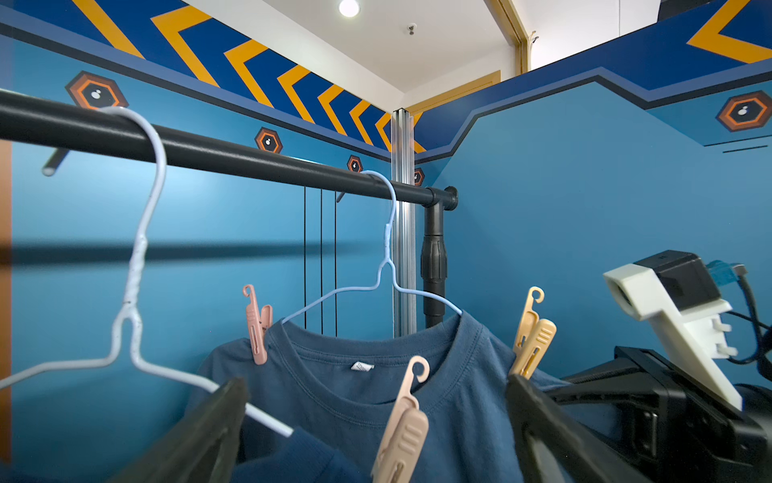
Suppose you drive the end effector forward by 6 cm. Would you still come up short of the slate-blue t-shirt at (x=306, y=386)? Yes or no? yes
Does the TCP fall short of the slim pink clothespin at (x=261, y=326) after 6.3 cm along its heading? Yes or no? yes
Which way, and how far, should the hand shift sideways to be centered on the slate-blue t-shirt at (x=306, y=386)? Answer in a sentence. The left/right gap between the gripper fingers and the slate-blue t-shirt at (x=306, y=386) measures 6.5 cm left.
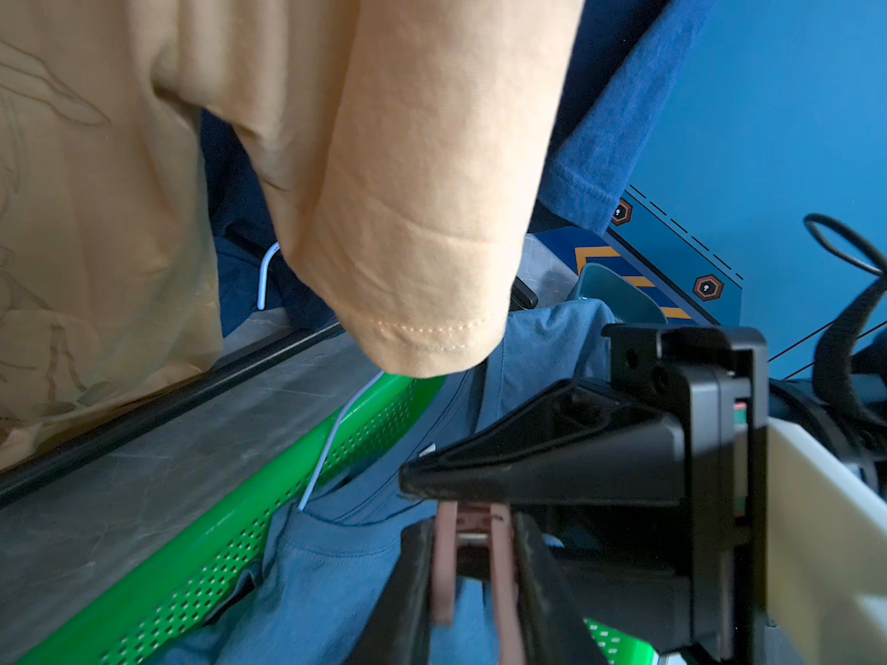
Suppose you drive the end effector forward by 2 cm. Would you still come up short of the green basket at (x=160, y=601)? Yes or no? yes
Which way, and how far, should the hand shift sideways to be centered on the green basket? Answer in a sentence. The left/right gap between the gripper fingers and the green basket measures 15.7 cm left.
